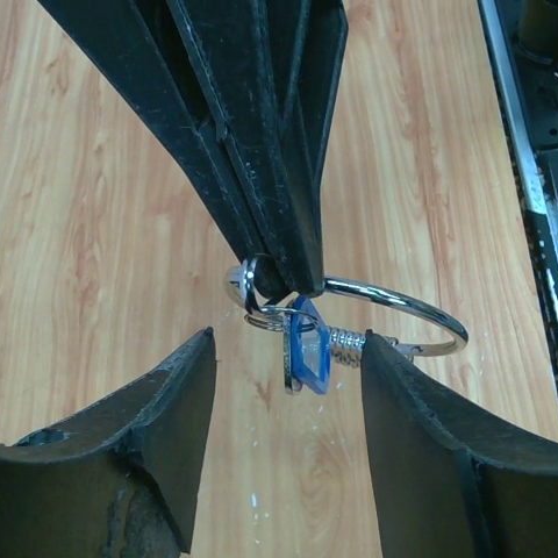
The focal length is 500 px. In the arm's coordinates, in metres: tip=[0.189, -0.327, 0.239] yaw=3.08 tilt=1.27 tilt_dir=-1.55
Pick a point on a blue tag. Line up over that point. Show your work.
Blue tag: pixel (309, 340)
Spot straight below the gripper: (370, 420)
Gap right in the image ~ 0.010 m (measured in the arm's xy plane; from this camera angle, the point appears left of the landing spot)
Gap up in the image ~ -0.003 m
Image right, in the arm's axes = (cos(yaw), sin(yaw)) = (cos(3.08), sin(3.08)) = (-0.998, 0.062)
Image up, in the arm's axes = (-sin(yaw), cos(yaw)) = (-0.062, -0.998)
Move = gap right * image right + gap up * image up = 0.010 * (-0.998, 0.062) + (-0.003) * (-0.062, -0.998) = (-0.010, 0.004) m
Goal = tip + move = (0.189, -0.327) + (-0.010, 0.004) = (0.179, -0.323) m
Distance to move = sqrt((-0.010)**2 + 0.004**2) = 0.011 m
Lined up already (within 0.02 m)? 0.011 < 0.02, so yes
